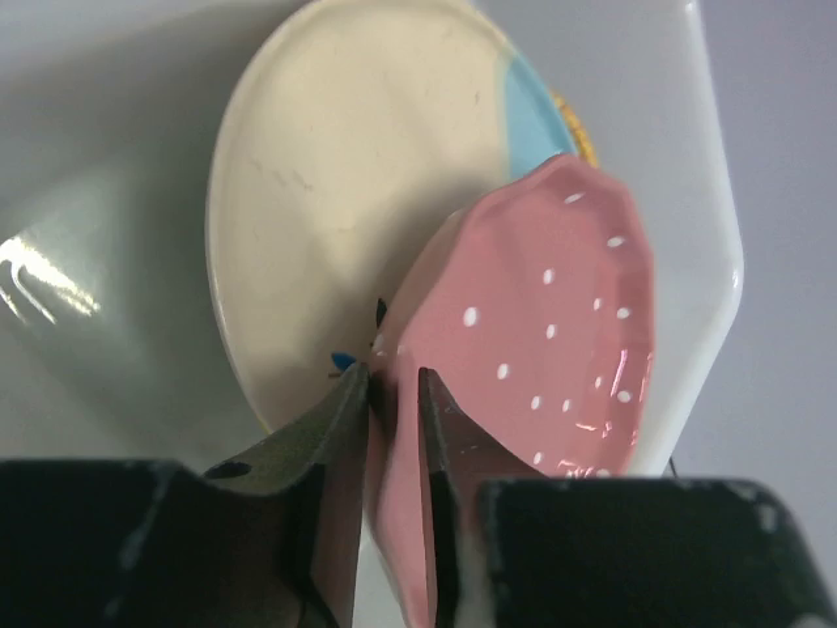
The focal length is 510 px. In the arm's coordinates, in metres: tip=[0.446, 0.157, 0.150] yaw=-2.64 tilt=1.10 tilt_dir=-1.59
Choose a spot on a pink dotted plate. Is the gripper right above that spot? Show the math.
Pink dotted plate: pixel (536, 326)
Spot straight below the gripper: (320, 368)
Error right in the image ≈ 0.081 m
Error up in the image ≈ 0.015 m
Image right, in the arm's axes = (cos(yaw), sin(yaw)) = (cos(-2.64), sin(-2.64)) = (-0.877, -0.481)
Image up, in the arm's axes = (-sin(yaw), cos(yaw)) = (0.481, -0.877)
Move = error right · image right + error up · image up = 0.081 · (-0.877, -0.481) + 0.015 · (0.481, -0.877) = (-0.064, -0.052) m
Goal = tip + move = (0.446, 0.157) + (-0.064, -0.052) = (0.382, 0.105) m
Distance to move = √((-0.064)² + (-0.052)²) = 0.082 m
Lined up (within 0.02 m)? 0.082 ≥ 0.02, so no
